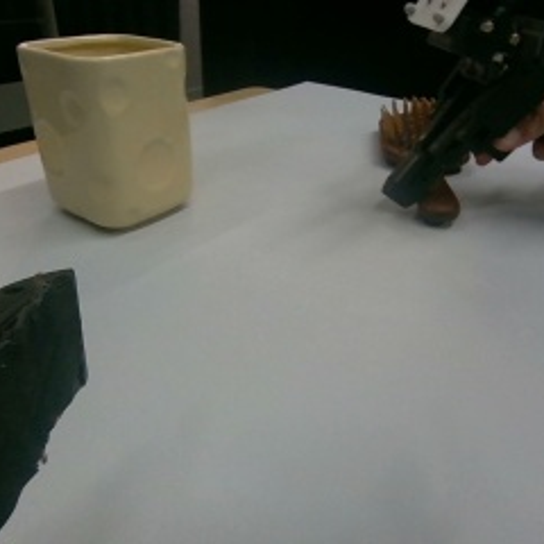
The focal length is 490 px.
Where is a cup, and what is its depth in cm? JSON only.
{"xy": [103, 80], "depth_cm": 27.4}
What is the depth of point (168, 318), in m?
0.257
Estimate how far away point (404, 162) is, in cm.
35.8
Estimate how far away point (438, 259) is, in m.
0.318
